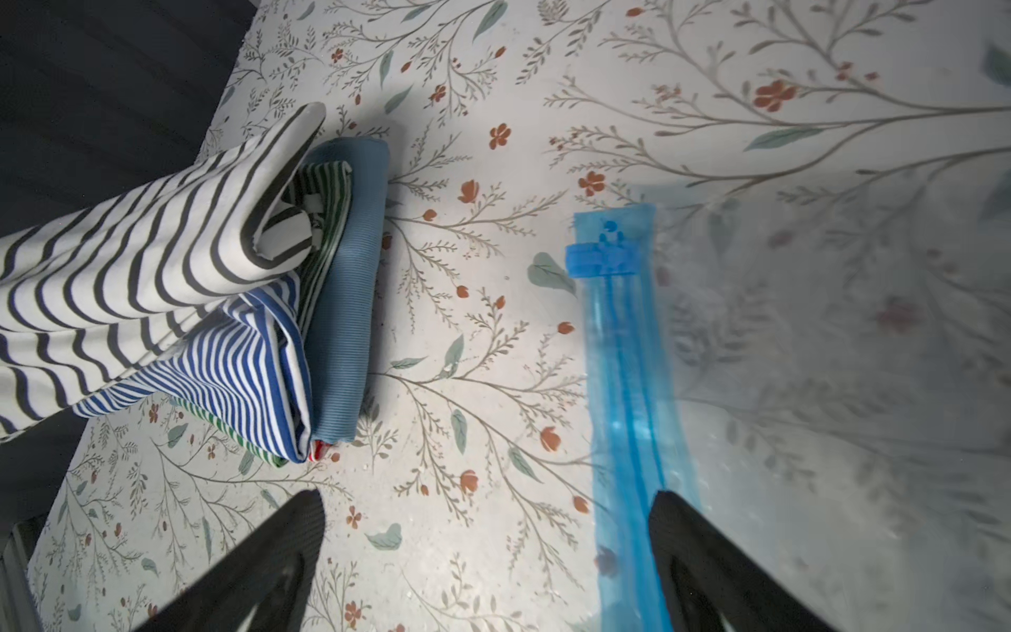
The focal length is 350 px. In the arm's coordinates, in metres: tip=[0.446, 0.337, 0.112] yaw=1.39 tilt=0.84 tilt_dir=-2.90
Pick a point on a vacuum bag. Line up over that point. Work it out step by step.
Vacuum bag: pixel (820, 383)
Going straight down, the gripper lands at: (572, 471)
Gap right in the image ~ 0.106 m
Gap up in the image ~ 0.038 m
Image right, in the arm's axes = (cos(yaw), sin(yaw)) = (cos(1.39), sin(1.39)) = (0.180, 0.984)
Image up, in the arm's axes = (-sin(yaw), cos(yaw)) = (-0.984, 0.180)
Move = gap right * image right + gap up * image up = 0.106 * (0.180, 0.984) + 0.038 * (-0.984, 0.180) = (-0.018, 0.111) m
Goal = tip + move = (0.446, 0.337) + (-0.018, 0.111) = (0.428, 0.448) m
Distance to move = sqrt((-0.018)**2 + 0.111**2) = 0.112 m
Lined up to begin with (within 0.02 m)? 0.112 >= 0.02, so no
